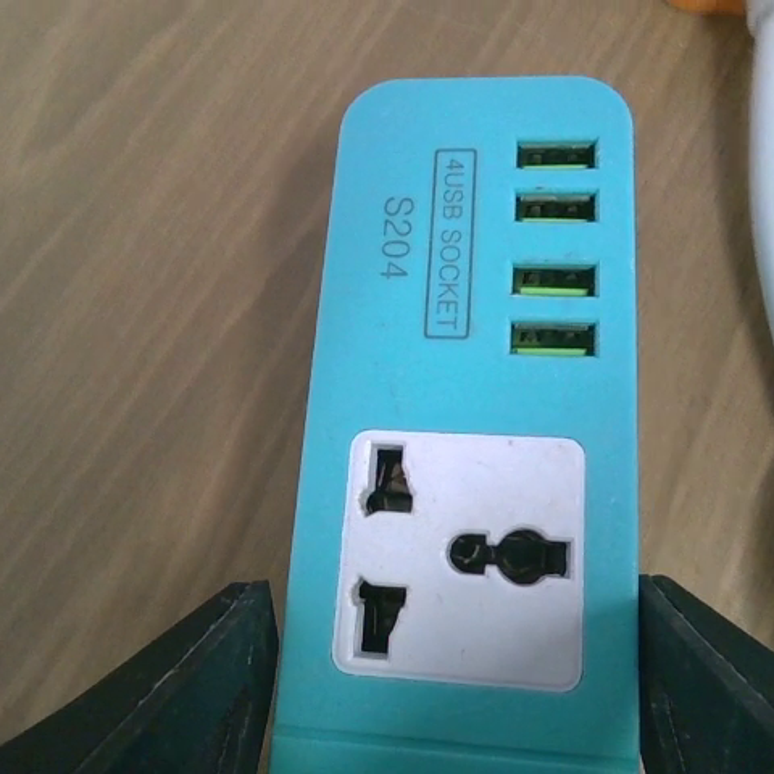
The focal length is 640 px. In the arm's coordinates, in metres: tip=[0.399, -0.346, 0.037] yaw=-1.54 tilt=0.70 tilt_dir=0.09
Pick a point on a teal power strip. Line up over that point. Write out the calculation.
Teal power strip: pixel (461, 629)
Going straight down, the gripper lands at: (447, 620)
Offset right in the image ≈ 0.003 m
Offset up in the image ≈ 0.000 m
Image right, in the arm's axes = (cos(yaw), sin(yaw)) = (cos(-1.54), sin(-1.54)) = (0.031, -1.000)
Image up, in the arm's axes = (-sin(yaw), cos(yaw)) = (1.000, 0.031)
Move = offset right × image right + offset up × image up = 0.003 × (0.031, -1.000) + 0.000 × (1.000, 0.031) = (0.000, -0.003) m
Goal = tip + move = (0.399, -0.346) + (0.000, -0.003) = (0.399, -0.349) m
Distance to move = √(0.000² + (-0.003)²) = 0.003 m
Lined up before moving (within 0.02 m)? 0.003 < 0.02, so yes
